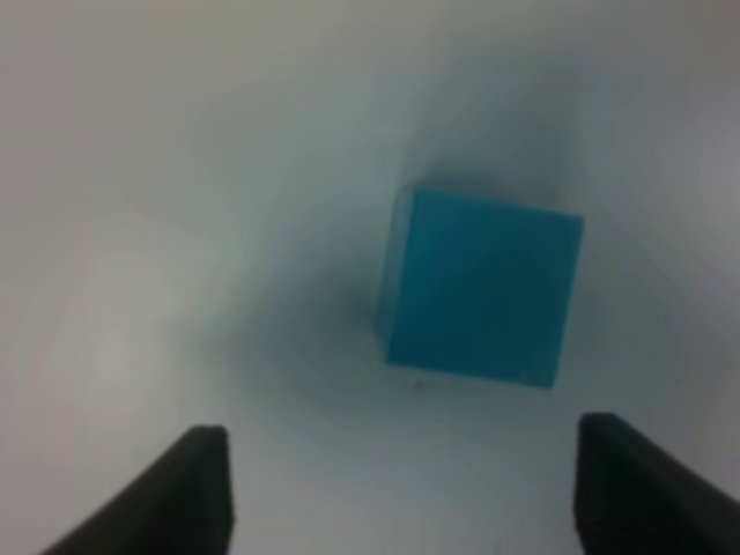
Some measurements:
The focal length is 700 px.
Q: At which pixel can you see a light blue cube, and how far away, in mm?
A: (480, 290), 159 mm
Q: i need the depth for pixel (550, 273)
A: 161 mm
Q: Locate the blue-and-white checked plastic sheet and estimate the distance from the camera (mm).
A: not in this picture
Q: Camera-to-pixel (60, 148) range?
A: 190 mm
